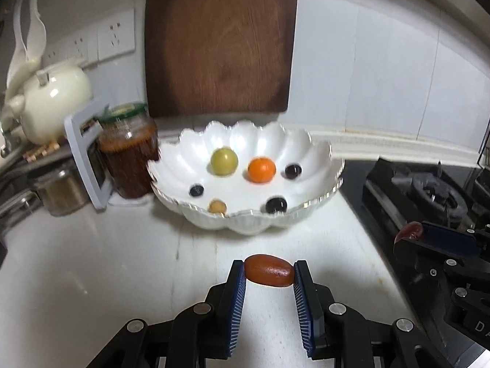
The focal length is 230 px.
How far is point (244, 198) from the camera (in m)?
0.34
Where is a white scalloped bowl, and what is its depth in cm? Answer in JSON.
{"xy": [181, 167], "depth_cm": 35.2}
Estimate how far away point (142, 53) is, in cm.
29.8
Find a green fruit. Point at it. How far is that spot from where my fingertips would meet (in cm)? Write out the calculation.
Where the fingertips would meet: pixel (268, 268), depth ~ 13.1 cm
Green fruit: pixel (223, 159), depth ~ 35.6 cm
Forward = object depth - fingertip depth = 35.6 - 13.1 = 22.5 cm
Right of the fingertips ~ -7.3 cm
Down from the fingertips ~ -11.6 cm
Straight-line distance = sqrt(forward**2 + right**2 + down**2) = sqrt(22.5**2 + (-7.3)**2 + (-11.6)**2) = 26.3 cm
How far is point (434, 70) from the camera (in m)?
0.39
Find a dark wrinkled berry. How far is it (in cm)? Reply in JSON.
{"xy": [276, 204], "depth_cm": 29.3}
